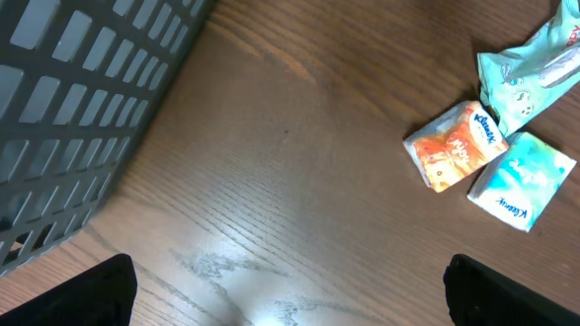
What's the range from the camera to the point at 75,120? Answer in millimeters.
193 millimeters
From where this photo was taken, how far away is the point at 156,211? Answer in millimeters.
324 millimeters
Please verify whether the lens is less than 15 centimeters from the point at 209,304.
No
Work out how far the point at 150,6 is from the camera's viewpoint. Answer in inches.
8.0 inches
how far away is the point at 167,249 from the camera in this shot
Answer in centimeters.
32.5 centimeters
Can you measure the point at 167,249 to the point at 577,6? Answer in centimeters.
44.1 centimeters
